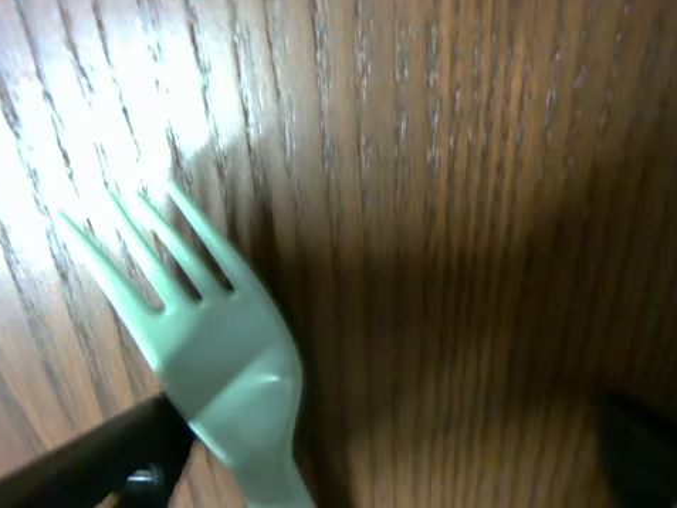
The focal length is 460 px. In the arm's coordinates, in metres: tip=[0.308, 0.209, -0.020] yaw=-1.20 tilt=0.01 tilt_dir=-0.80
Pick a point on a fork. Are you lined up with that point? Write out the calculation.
Fork: pixel (213, 339)
Where the gripper would land: (384, 416)
Offset right in the image: about -0.030 m
Offset up in the image: about 0.023 m
Image right, in the arm's axes = (cos(yaw), sin(yaw)) = (cos(-1.20), sin(-1.20)) = (0.362, -0.932)
Image up, in the arm's axes = (-sin(yaw), cos(yaw)) = (0.932, 0.362)
Move = offset right * image right + offset up * image up = -0.030 * (0.362, -0.932) + 0.023 * (0.932, 0.362) = (0.011, 0.036) m
New position = tip + move = (0.308, 0.209) + (0.011, 0.036) = (0.319, 0.245) m
Length of the move = sqrt(0.011^2 + 0.036^2) = 0.038 m
Lined up (within 0.02 m)? 0.038 >= 0.02, so no
